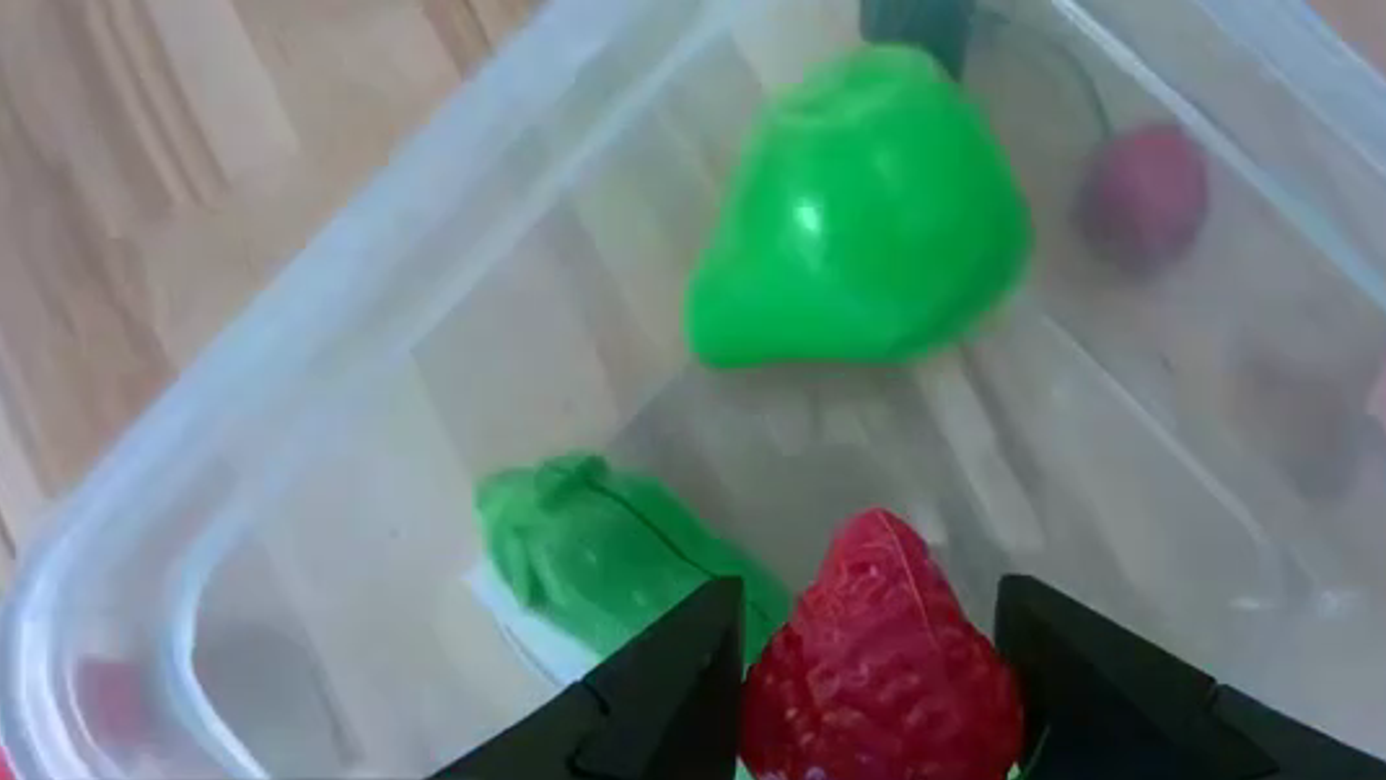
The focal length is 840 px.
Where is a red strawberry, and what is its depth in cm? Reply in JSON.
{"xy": [882, 716], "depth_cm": 8.4}
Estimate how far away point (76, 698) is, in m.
0.17
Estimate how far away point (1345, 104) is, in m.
0.17
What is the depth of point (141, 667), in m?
0.17
